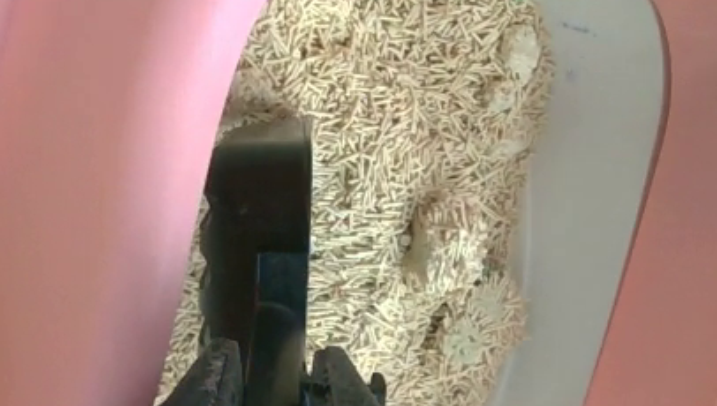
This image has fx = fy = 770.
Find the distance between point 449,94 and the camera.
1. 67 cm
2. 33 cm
2.

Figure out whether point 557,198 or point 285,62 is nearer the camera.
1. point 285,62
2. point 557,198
1.

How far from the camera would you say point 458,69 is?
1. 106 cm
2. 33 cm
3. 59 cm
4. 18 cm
2.

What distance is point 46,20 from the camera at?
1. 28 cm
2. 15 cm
2.

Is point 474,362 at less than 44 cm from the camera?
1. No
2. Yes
2.

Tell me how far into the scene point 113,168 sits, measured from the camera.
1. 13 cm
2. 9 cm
1.

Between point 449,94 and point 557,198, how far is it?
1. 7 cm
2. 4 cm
1.

